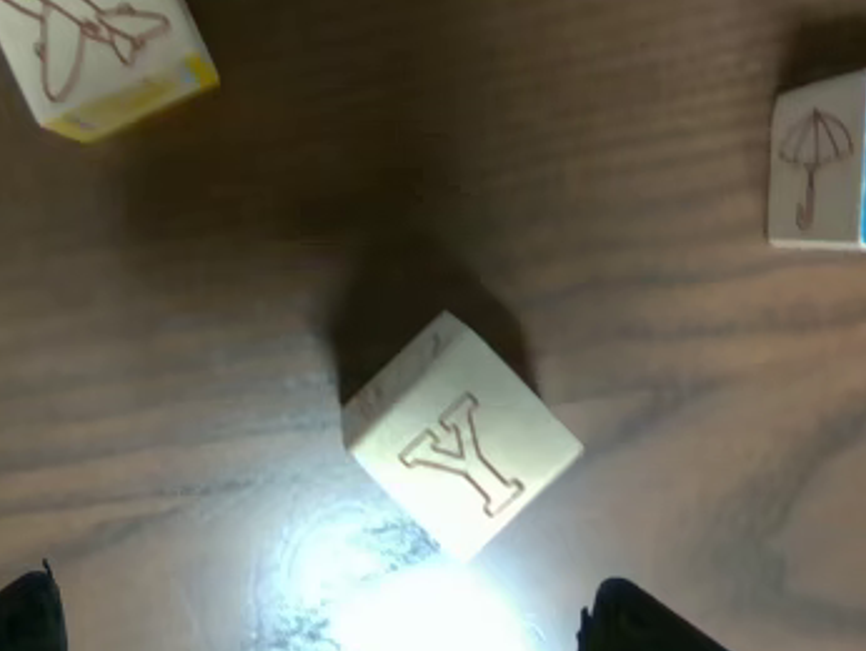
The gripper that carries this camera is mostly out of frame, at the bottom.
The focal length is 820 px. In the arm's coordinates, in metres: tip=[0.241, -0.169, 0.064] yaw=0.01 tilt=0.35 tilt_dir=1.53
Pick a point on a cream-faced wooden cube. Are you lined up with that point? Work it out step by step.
Cream-faced wooden cube: pixel (456, 436)
Going straight down, the gripper lands at: (314, 457)
Gap right in the picture ≈ 0.024 m
Gap up in the picture ≈ 0.012 m
Picture right, in the arm's axes = (cos(yaw), sin(yaw)) = (cos(0.01), sin(0.01)) = (1.000, 0.010)
Picture up, in the arm's axes = (-sin(yaw), cos(yaw)) = (-0.010, 1.000)
Move = gap right * picture right + gap up * picture up = 0.024 * (1.000, 0.010) + 0.012 * (-0.010, 1.000) = (0.024, 0.012) m
Goal = tip + move = (0.241, -0.169) + (0.024, 0.012) = (0.265, -0.157) m
Distance to move = sqrt(0.024^2 + 0.012^2) = 0.027 m
Lined up (within 0.02 m)? 0.027 >= 0.02, so no
